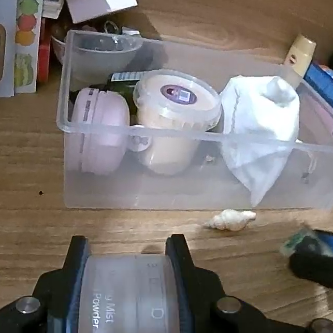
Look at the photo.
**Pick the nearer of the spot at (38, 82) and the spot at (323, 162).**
The spot at (323, 162).

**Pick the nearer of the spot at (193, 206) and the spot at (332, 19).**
The spot at (193, 206).

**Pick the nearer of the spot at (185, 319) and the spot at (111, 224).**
The spot at (185, 319).

